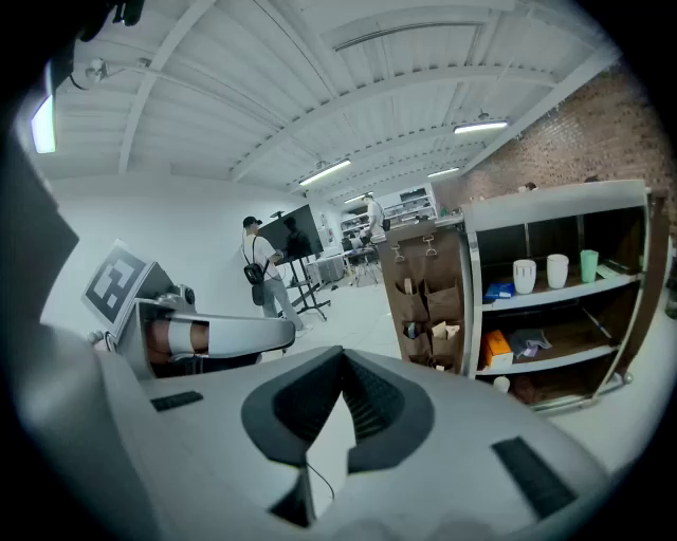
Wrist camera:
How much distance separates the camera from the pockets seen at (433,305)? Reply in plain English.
Its depth is about 0.46 meters.

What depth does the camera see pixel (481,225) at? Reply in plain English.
Somewhere near 0.32 meters.

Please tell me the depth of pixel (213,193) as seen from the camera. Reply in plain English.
Roughly 2.09 meters from the viewpoint.

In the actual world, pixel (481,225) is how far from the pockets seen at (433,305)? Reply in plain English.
Looks like 0.27 meters.

